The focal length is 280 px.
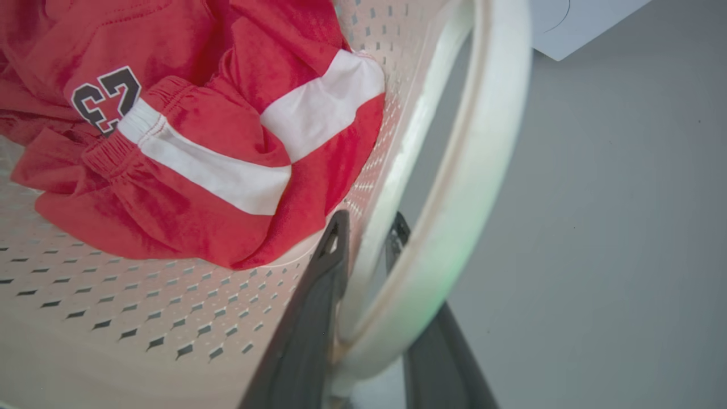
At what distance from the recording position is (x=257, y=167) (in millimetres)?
175

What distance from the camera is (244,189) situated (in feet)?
0.575

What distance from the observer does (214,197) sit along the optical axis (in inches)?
6.73

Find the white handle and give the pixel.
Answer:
(477,171)

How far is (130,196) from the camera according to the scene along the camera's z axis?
16.5 centimetres

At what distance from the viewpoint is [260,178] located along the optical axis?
0.176m
